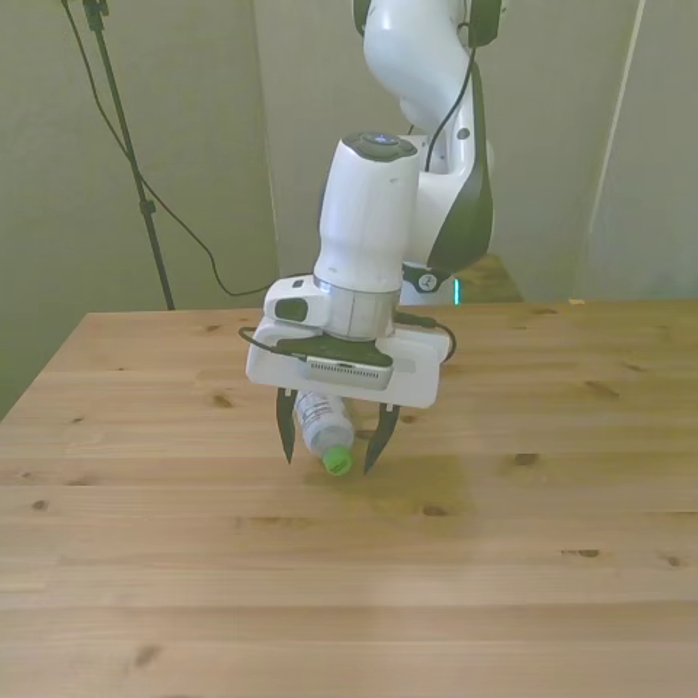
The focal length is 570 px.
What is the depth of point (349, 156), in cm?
49.5
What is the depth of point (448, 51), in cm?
62.8
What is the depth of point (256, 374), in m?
0.593
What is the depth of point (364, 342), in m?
0.561
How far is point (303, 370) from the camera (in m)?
0.587
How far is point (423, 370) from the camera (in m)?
0.577
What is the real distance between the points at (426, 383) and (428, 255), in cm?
13.3
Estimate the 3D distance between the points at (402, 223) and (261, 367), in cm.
20.6
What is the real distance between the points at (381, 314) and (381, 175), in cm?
12.8
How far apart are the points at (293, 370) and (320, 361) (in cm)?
3.1
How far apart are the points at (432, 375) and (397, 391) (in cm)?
4.0
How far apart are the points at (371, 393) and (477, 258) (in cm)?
18.0
